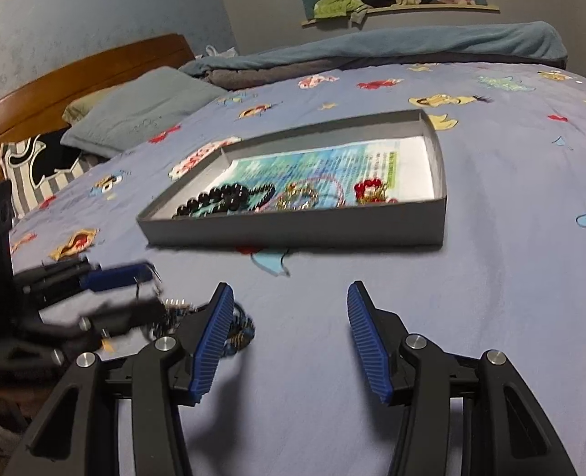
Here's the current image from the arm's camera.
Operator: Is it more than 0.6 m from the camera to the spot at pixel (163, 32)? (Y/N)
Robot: Y
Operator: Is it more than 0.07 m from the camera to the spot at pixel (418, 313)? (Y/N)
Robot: Y
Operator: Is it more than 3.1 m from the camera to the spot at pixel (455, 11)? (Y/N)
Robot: N
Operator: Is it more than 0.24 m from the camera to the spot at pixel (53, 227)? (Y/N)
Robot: Y
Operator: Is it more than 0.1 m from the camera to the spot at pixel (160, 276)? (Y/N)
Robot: Y
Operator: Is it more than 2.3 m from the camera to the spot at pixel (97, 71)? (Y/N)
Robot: N
